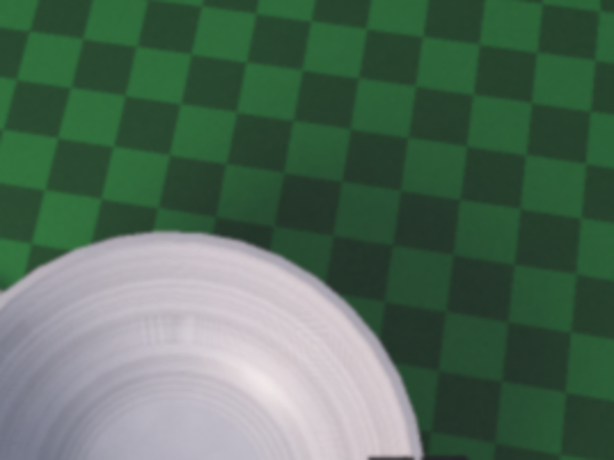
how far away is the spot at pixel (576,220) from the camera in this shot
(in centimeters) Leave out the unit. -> 41.7
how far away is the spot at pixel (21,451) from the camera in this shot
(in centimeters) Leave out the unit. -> 36.6
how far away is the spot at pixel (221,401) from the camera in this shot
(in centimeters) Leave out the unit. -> 38.3
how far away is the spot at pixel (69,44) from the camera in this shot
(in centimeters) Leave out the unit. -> 43.5
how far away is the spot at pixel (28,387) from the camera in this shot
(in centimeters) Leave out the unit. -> 36.7
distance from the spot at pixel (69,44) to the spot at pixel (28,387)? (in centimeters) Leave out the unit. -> 13.6
